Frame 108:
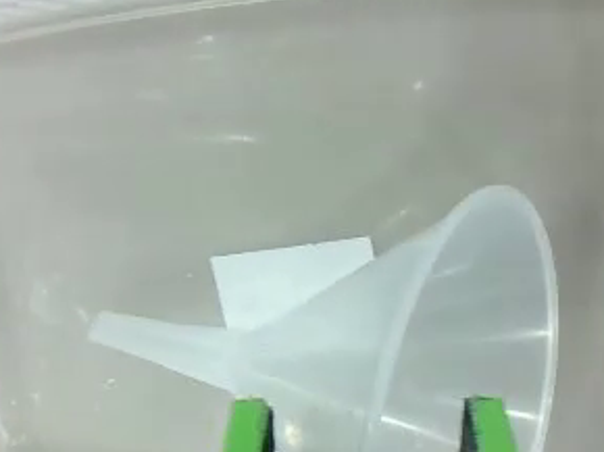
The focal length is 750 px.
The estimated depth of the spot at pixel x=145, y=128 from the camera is 230 millimeters.
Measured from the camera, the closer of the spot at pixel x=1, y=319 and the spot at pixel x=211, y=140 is the spot at pixel x=211, y=140.
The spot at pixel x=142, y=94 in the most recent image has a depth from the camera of 228 millimeters.
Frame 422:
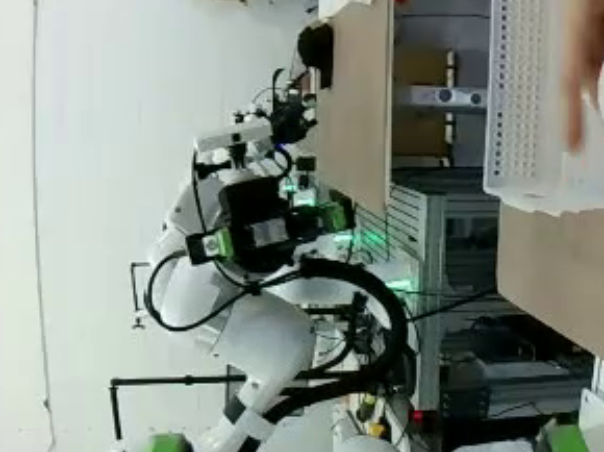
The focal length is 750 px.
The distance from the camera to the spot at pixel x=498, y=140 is 891 millimeters.
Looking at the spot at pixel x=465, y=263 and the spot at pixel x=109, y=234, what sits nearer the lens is the spot at pixel x=465, y=263.
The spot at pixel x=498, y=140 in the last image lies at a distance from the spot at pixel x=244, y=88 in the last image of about 4171 millimeters.
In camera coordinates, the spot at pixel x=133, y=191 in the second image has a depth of 4916 millimeters.
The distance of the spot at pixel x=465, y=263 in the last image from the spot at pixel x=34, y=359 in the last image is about 3623 millimeters.
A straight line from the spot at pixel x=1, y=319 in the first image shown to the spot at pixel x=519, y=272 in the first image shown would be 185 millimeters long.
